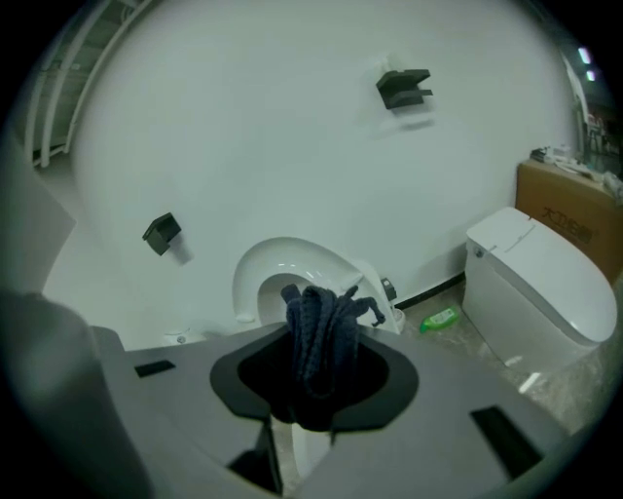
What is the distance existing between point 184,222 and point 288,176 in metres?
0.52

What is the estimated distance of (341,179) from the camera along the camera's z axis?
0.47m

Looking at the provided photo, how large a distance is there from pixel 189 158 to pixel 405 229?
0.92 meters

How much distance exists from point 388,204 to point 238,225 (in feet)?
1.95

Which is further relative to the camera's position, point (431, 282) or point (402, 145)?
point (431, 282)

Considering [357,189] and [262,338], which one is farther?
[357,189]

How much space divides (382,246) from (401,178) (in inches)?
11.03

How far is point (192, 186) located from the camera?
1.531 ft

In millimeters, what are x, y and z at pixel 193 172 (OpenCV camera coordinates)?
(-475, -307, 442)

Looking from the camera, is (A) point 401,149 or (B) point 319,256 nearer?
(B) point 319,256

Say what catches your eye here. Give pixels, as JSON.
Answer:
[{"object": "dark cloth", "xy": [320, 335]}]

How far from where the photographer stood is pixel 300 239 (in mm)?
266

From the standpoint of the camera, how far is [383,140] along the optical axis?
1.325 feet

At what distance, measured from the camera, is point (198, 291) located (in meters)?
0.74

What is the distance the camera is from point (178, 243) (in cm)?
58.6

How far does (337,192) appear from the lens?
49.5 cm

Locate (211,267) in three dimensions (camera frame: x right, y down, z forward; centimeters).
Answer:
(-51.4, 8.3, 65.0)

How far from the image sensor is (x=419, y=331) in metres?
0.65
